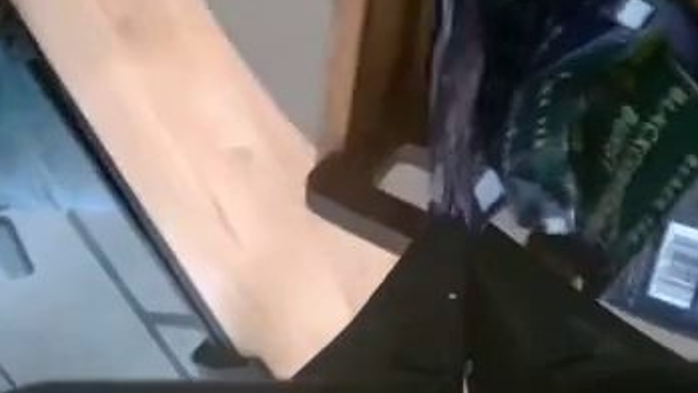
Does pixel (514, 61) appear closer to the camera than pixel (211, 297) in this picture? Yes or no? -> yes
Pixel (602, 59) to pixel (211, 297), how far in cm? -> around 27.9 cm
How do pixel (596, 95) and pixel (474, 287) compare, which is closer to the camera? -> pixel (474, 287)
Please compare pixel (356, 191) and pixel (466, 57) and say which is nearer to the camera. -> pixel (466, 57)
